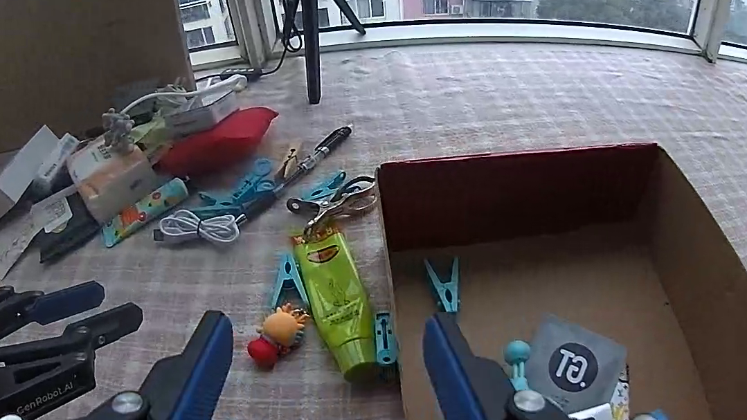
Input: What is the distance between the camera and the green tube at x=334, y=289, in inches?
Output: approx. 12.6 inches
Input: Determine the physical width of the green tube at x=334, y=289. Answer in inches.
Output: approx. 1.6 inches
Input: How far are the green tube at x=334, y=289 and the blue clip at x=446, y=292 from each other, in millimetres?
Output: approx. 85 millimetres
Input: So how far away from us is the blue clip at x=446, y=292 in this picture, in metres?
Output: approx. 0.303 metres
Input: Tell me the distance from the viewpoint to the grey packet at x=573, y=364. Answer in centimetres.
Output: approx. 24.1 centimetres
